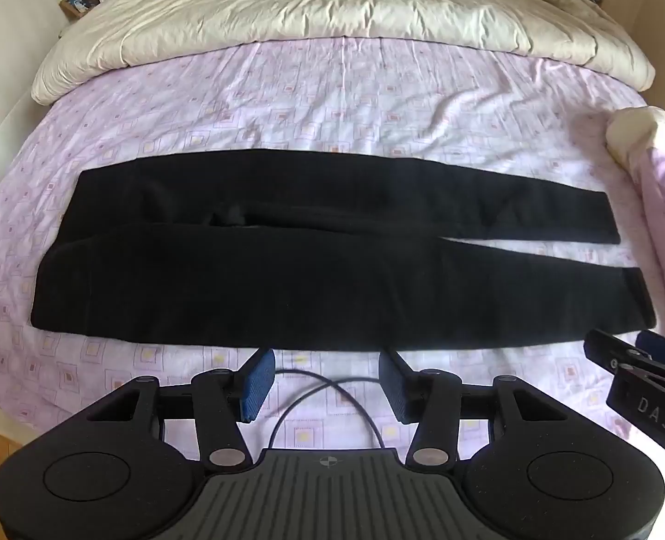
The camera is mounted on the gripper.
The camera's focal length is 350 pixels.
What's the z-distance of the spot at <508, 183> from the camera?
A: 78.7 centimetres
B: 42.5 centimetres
B
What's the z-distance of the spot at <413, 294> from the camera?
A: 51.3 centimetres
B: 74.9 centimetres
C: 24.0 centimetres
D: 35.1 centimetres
D
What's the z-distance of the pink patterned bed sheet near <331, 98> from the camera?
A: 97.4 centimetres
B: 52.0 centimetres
B
